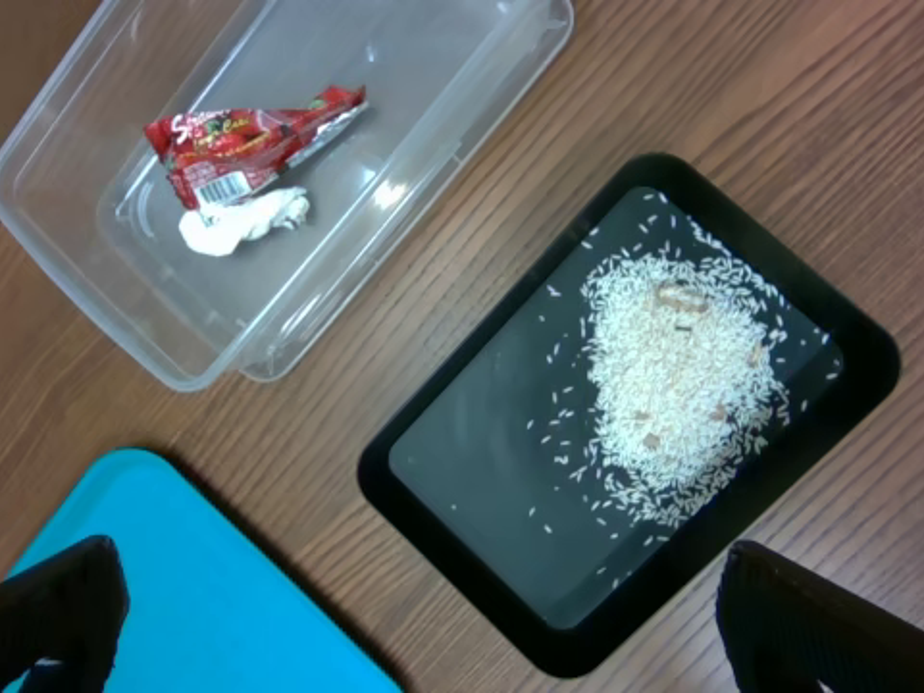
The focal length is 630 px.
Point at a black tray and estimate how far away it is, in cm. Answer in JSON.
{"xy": [464, 482], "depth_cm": 41.6}
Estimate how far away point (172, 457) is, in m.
0.460
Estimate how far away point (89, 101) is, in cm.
36.8
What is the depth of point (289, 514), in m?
0.442
